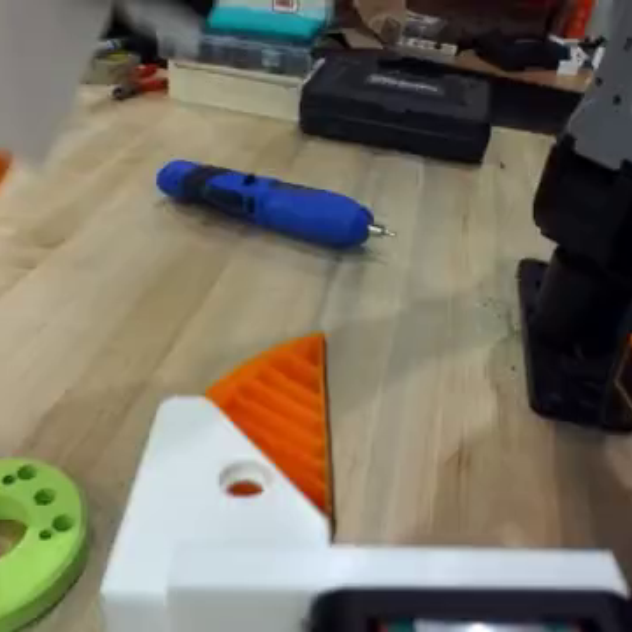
Question: How much does the screwdriver measure along its longest side? Tell me briefly.
Answer: Looks like 21.7 cm.

Question: Can I get the width of the screwdriver? Tell me briefly.
Answer: 4.6 cm, roughly.

Question: Tell me how far it is between the screwdriver at (271, 199) and the black case at (394, 97). Tell me briefly.
Answer: ~30.8 cm

